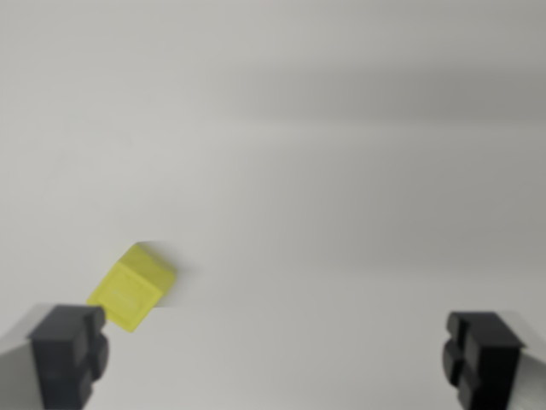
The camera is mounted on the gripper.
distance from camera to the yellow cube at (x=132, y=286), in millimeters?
416 millimeters

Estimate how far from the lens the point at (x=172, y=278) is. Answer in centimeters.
45.9 centimeters

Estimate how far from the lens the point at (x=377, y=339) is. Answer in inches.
19.1 inches

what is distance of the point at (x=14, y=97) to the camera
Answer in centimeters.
42.8 centimeters

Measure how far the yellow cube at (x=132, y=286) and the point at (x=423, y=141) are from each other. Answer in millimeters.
320 millimeters

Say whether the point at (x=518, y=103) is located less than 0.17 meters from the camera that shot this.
No

